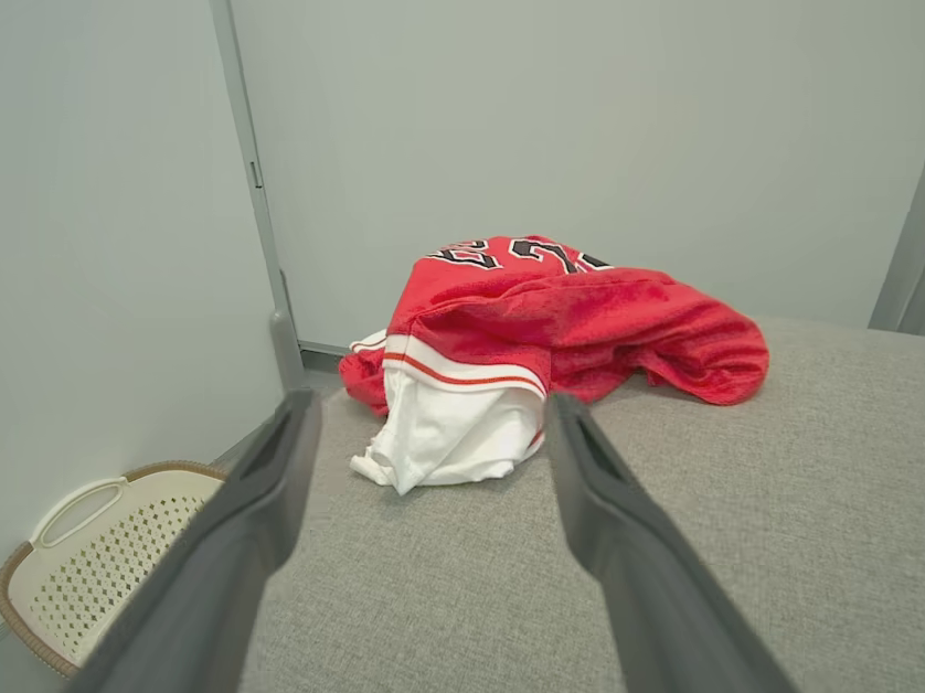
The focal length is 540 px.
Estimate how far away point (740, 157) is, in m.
0.66
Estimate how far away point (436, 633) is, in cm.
23.3
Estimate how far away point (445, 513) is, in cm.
28.5
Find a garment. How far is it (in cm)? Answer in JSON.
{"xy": [549, 330], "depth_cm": 31.0}
